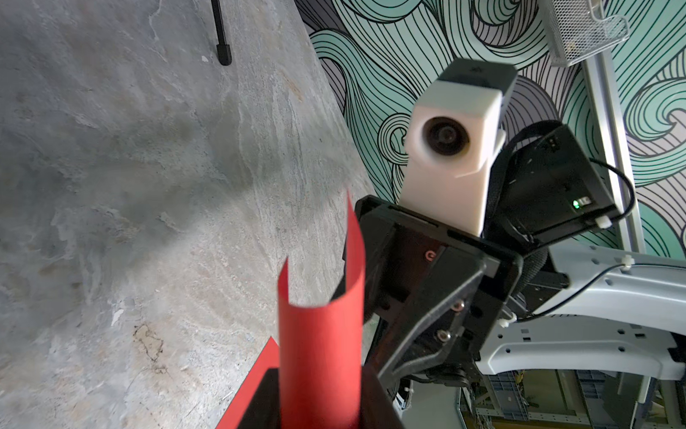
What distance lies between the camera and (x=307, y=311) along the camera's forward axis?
2.45 inches

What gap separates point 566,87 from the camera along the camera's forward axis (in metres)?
0.543

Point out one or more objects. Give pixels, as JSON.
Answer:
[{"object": "square paper", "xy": [317, 356]}]

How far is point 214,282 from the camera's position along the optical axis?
265mm

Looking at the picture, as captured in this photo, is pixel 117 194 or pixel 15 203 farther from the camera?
pixel 117 194

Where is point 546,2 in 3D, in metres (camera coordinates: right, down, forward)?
(0.293, -0.289, 0.446)

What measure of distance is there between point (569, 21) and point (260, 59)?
1.450ft

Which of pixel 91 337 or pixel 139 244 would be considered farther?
pixel 139 244

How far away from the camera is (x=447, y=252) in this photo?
0.525 feet

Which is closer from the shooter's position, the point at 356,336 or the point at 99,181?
the point at 356,336

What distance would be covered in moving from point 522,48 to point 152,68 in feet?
1.930

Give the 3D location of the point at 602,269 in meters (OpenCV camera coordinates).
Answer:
(0.237, 0.047, 0.281)

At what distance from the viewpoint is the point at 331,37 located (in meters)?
0.623

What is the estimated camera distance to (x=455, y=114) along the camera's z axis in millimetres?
141

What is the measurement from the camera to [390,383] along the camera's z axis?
0.145 m

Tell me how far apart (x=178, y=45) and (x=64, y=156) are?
0.172 metres

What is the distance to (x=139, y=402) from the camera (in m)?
0.191

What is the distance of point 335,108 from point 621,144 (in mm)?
498
